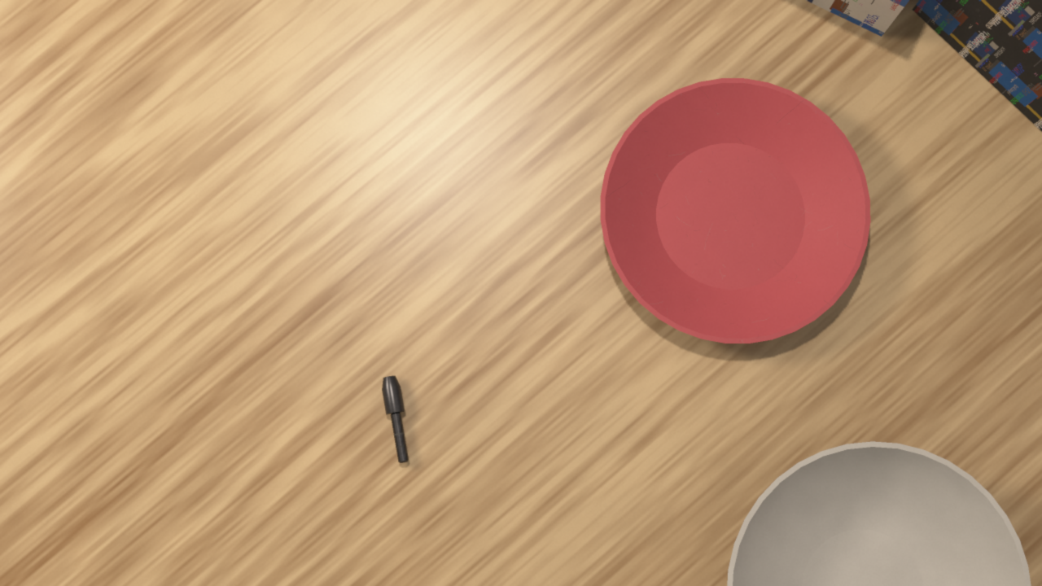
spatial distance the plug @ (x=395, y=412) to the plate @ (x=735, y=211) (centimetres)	23.9
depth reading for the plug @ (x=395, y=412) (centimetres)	90.2
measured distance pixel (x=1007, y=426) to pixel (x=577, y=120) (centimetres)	31.8
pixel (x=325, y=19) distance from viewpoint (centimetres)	94.6
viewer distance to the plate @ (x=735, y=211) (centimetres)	92.6
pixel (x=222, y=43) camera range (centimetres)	94.4
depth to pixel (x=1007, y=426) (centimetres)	91.2
